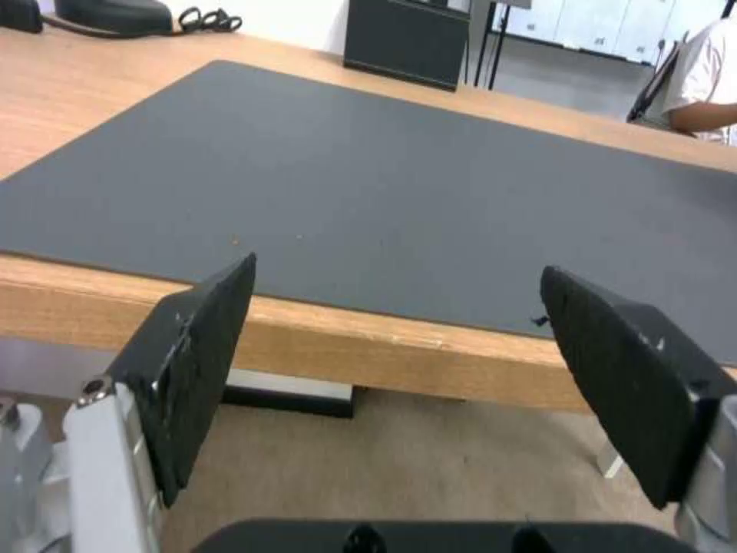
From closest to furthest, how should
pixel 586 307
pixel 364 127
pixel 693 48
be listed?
pixel 586 307 < pixel 364 127 < pixel 693 48

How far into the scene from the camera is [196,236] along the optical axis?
203mm

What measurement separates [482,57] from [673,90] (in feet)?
3.614

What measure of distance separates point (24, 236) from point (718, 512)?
0.260 meters

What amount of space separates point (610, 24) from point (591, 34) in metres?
0.144

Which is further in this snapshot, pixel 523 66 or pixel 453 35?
pixel 523 66

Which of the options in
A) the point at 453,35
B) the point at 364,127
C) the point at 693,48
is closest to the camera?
the point at 364,127

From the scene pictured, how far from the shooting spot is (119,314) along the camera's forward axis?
0.570 feet

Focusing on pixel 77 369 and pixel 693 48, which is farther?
pixel 693 48

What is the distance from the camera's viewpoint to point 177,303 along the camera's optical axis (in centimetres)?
9.5

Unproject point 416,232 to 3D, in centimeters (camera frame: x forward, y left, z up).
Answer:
(24.9, -3.2, 2.3)

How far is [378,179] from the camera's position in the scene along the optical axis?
0.297 metres

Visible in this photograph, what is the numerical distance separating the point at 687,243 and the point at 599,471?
1.138 metres

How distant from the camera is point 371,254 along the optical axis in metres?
0.221

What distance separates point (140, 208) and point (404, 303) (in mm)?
153

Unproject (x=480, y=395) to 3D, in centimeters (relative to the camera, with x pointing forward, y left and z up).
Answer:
(20.5, -6.2, -4.8)

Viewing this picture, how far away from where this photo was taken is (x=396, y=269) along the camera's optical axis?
8.45 inches

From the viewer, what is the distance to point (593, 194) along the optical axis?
14.94 inches

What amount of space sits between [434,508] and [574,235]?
908 mm

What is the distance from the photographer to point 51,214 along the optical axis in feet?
0.624

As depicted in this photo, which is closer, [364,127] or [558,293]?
[558,293]

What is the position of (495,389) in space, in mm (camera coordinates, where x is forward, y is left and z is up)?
(203, -69, -45)

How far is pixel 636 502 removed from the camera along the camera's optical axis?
117.0cm
